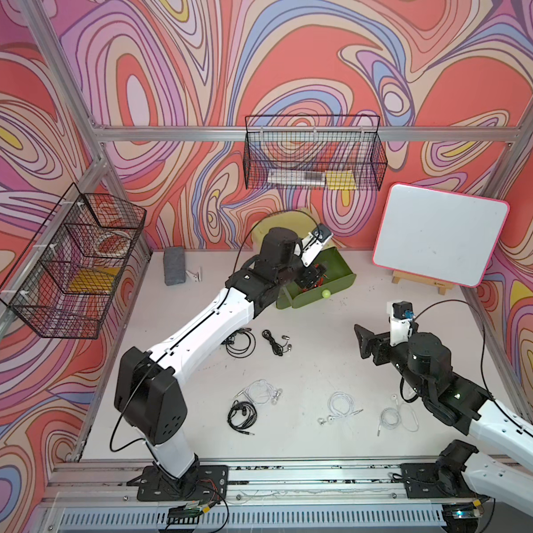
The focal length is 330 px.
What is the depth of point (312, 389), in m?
0.895
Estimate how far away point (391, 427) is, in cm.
83.1
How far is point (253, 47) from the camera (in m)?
0.778
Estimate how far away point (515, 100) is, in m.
0.845
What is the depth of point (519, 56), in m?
0.784
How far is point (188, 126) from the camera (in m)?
0.906
